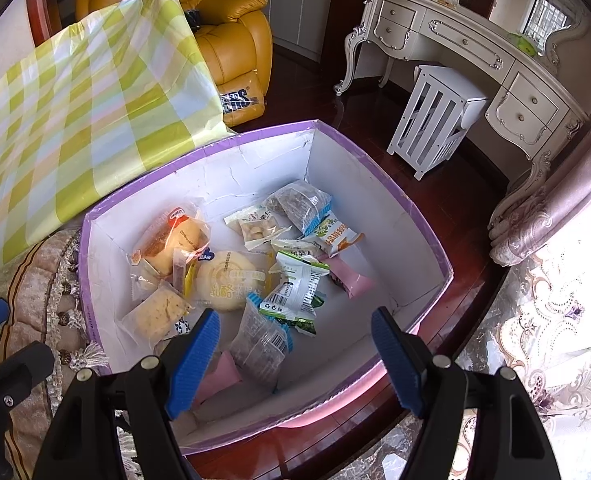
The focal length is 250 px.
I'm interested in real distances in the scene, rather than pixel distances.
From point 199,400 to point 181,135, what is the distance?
279 mm

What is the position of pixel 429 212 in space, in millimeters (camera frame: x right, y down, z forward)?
(589, -124, 995)

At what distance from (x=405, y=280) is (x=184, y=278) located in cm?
25.1

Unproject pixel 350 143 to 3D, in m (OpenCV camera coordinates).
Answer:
(0.063, -0.111, 0.269)

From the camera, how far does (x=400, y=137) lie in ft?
3.32

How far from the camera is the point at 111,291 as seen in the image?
21.2 cm

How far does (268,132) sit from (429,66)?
0.95 meters

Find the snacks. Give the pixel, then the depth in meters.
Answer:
(232,273), 0.262 meters

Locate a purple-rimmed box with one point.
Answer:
[383, 171]

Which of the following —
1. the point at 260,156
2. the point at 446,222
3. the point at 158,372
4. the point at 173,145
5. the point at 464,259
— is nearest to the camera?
the point at 158,372

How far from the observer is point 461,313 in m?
0.79

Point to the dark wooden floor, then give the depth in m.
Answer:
(452, 192), 1.079 m

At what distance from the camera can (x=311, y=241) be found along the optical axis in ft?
1.01

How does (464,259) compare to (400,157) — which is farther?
(400,157)

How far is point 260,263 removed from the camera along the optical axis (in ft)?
0.93

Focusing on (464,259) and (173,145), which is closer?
(173,145)

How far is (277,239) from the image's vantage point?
319 mm

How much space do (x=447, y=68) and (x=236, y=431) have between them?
4.424ft

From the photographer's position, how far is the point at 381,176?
0.26 meters

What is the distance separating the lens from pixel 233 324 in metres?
0.26
